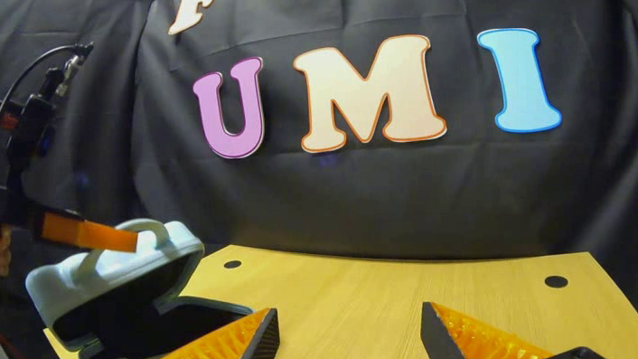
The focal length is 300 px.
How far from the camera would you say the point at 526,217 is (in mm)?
567

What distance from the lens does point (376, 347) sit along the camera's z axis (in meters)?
0.394

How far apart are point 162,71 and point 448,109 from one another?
0.987 meters

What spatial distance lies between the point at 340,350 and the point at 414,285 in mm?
248

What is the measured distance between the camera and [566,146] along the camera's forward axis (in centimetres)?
50.8

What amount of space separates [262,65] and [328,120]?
27.9 cm

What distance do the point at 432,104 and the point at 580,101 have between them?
41.2 centimetres

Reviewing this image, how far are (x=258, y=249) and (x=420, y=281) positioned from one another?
1.639 ft

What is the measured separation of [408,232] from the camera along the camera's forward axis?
68.3 centimetres

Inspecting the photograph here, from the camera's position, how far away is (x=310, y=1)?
0.700 m

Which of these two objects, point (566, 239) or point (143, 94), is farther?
point (143, 94)

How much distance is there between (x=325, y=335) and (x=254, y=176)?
1.706 ft

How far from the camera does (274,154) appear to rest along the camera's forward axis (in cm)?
77.6

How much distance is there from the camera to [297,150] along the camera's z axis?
0.752m

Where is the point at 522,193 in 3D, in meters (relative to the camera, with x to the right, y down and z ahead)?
(0.483, 0.036, 0.565)

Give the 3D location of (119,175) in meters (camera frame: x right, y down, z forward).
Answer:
(-0.778, -0.022, 0.932)

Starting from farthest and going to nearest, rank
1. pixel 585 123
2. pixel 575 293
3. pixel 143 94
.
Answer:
pixel 143 94, pixel 585 123, pixel 575 293

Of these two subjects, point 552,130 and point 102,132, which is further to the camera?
point 102,132

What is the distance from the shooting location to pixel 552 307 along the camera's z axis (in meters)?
0.360

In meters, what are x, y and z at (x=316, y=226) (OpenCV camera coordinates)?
(-0.007, 0.143, 0.769)

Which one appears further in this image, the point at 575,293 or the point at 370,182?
the point at 370,182

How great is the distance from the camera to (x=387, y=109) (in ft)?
2.172

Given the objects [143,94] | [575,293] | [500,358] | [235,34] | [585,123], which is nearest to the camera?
[500,358]
